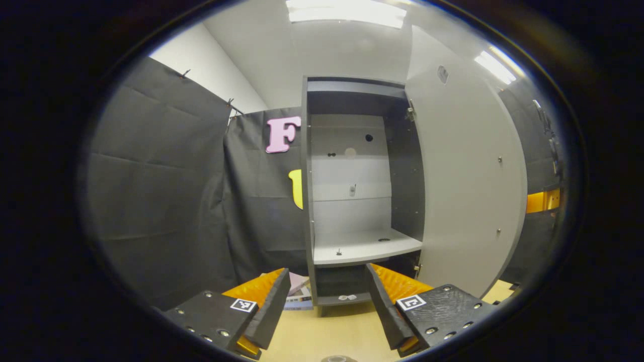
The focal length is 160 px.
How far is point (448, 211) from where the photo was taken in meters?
0.314

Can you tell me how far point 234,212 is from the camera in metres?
0.972

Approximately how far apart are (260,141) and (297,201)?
1.940 feet

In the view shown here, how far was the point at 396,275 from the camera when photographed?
3.96 inches

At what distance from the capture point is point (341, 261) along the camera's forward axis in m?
0.405

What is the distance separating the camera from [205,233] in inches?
29.77

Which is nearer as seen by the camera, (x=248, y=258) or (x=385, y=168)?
(x=385, y=168)

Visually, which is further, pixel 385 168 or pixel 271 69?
pixel 271 69

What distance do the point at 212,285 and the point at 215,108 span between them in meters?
1.422

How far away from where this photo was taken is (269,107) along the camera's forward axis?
289.3cm

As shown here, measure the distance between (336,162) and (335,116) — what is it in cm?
26.8

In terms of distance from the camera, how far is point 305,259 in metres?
0.952

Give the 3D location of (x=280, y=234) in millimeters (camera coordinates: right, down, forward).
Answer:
(-267, 376, 976)

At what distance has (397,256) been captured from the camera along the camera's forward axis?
1.909ft

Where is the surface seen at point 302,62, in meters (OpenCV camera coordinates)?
(-0.270, -1.917, 1.621)

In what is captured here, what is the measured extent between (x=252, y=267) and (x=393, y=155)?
119.8cm

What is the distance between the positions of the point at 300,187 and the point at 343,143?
476mm

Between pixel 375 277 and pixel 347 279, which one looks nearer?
pixel 375 277

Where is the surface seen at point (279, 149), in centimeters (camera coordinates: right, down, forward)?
(-30.1, -28.1, 111.7)

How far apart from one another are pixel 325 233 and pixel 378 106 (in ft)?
2.210

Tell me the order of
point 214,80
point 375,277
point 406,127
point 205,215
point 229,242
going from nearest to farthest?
point 375,277
point 406,127
point 205,215
point 229,242
point 214,80

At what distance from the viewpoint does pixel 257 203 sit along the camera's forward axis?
3.282ft

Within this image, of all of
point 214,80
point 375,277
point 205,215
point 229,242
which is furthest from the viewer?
point 214,80
